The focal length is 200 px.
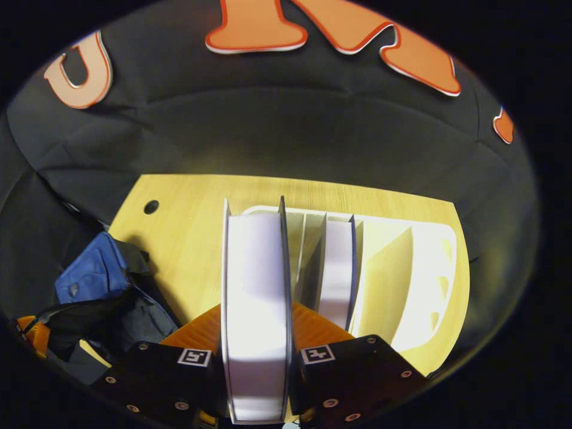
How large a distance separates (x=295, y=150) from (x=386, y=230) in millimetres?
250

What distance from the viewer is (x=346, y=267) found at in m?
0.179

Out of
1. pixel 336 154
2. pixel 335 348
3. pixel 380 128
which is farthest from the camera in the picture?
pixel 336 154

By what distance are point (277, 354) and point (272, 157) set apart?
413 mm

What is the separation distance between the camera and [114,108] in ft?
0.671

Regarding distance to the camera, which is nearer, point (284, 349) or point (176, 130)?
point (284, 349)

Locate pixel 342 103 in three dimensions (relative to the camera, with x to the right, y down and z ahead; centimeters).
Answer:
(9.5, -18.9, 23.8)

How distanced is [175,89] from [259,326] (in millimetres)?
367

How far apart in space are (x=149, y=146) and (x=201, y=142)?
0.150 m

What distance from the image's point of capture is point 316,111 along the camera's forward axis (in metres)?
0.264

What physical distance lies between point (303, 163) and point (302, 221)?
0.759ft

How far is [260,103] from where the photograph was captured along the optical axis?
0.841ft

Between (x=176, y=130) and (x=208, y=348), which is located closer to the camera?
(x=208, y=348)

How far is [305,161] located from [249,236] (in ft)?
1.128

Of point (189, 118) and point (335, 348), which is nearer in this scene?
point (335, 348)

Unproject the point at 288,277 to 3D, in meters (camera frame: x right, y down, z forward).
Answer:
(0.002, 0.044, 0.114)

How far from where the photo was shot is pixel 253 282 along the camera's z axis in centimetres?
11.1

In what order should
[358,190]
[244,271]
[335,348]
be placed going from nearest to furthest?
1. [335,348]
2. [244,271]
3. [358,190]

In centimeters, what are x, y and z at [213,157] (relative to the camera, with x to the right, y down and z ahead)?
(-17.3, -16.4, 43.0)

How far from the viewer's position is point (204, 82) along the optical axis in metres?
0.205

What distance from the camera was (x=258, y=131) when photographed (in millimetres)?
325

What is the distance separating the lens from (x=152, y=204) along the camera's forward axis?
47.7cm

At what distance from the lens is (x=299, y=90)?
22.5cm
